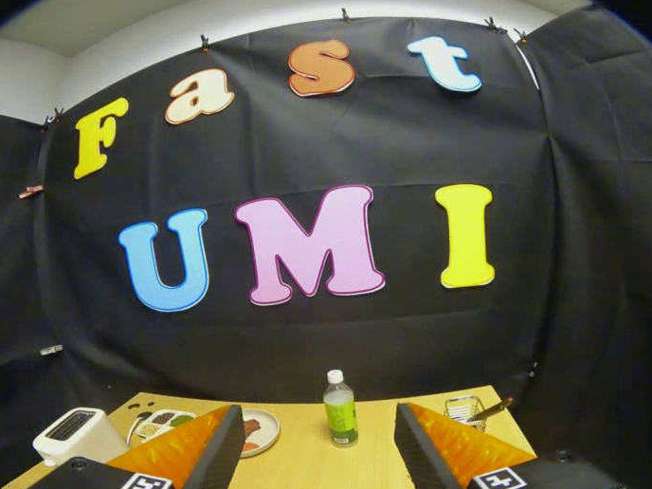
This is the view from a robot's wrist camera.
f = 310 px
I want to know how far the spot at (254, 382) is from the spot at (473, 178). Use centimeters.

94.1 centimeters.

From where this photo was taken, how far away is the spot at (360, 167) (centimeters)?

82.5 centimeters.

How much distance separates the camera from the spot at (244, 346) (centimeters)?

82.3 centimeters.

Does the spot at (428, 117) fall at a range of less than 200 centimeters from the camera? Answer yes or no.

Yes.

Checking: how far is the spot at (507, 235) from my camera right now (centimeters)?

80.3 centimeters.

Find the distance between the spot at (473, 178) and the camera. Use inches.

32.0 inches.

